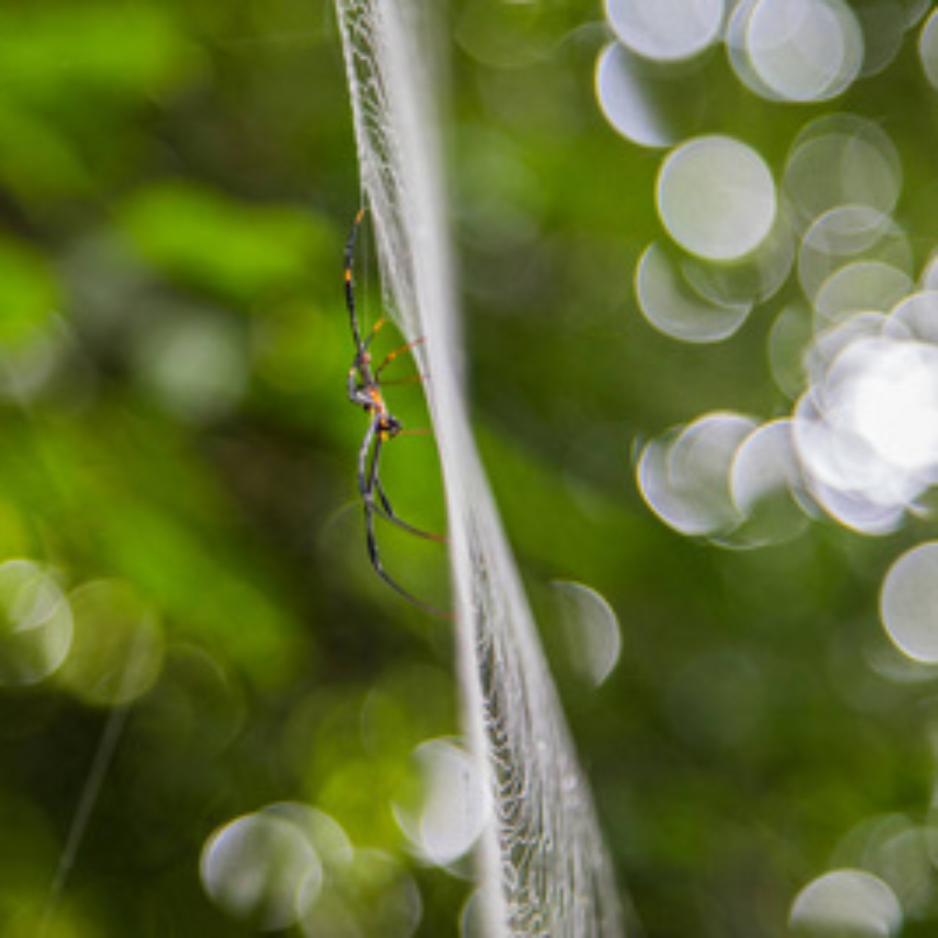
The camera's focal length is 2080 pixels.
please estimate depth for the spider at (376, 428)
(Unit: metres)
0.336 m
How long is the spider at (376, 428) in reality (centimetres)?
6.3 cm
